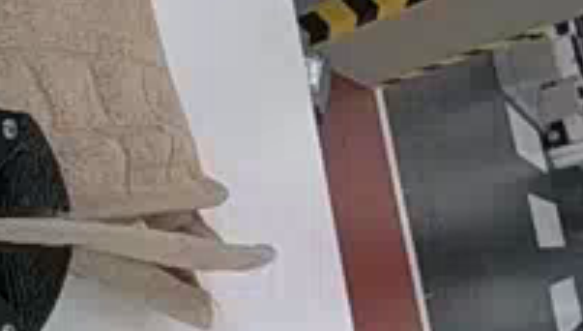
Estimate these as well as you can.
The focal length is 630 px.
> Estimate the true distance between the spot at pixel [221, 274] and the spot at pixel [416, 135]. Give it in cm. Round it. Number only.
329
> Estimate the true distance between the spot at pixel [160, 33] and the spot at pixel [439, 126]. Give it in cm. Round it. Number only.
382
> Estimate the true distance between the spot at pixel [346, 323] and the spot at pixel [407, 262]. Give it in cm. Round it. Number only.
255
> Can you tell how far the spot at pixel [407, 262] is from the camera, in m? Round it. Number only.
2.88
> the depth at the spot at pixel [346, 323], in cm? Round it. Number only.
40
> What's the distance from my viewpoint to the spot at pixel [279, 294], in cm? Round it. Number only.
35
